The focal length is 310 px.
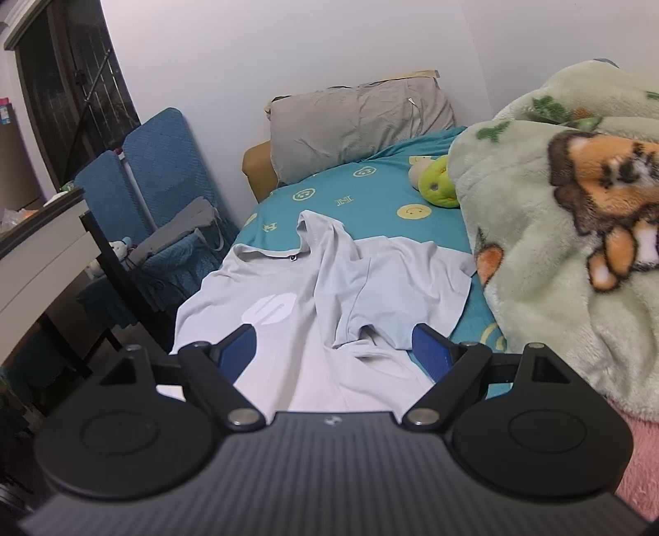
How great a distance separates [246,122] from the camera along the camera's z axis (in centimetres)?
118.1

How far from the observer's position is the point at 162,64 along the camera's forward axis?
102.2cm

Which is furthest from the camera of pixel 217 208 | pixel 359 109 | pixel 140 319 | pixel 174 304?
pixel 217 208

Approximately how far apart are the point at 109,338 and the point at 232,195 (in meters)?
0.943

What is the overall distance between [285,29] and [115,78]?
0.939m

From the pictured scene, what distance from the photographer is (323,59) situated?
1059mm

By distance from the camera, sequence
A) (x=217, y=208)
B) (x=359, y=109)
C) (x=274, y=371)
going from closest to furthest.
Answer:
1. (x=274, y=371)
2. (x=359, y=109)
3. (x=217, y=208)

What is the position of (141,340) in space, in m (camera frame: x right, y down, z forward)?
(-1.008, 0.442, 1.321)

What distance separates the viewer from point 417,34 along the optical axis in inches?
39.33

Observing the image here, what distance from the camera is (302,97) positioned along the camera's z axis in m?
1.052

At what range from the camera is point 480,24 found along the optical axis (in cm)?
86.8

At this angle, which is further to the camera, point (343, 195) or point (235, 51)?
point (235, 51)

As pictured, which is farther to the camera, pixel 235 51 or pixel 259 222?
pixel 235 51

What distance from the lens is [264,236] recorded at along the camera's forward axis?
747mm

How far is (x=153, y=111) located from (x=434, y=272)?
141.1cm

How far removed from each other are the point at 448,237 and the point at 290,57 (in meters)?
1.029

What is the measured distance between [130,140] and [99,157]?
0.782ft

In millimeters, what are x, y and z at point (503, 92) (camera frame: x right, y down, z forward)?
(694, -669, 988)

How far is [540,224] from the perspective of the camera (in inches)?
8.33

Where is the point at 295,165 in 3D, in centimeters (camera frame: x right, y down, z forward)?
(-14.3, -32.6, 106.9)

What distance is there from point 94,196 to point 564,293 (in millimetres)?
1774

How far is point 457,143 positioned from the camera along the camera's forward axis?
0.364 meters

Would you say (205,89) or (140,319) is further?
(205,89)
